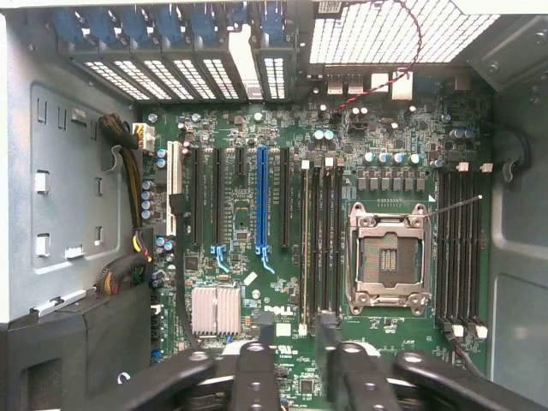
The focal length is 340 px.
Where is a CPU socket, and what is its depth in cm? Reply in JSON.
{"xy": [387, 257], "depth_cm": 30.8}
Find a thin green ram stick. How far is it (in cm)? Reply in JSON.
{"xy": [304, 248], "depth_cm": 29.9}
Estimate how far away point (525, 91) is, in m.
0.25
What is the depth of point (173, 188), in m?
0.31
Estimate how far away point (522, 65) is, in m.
0.22
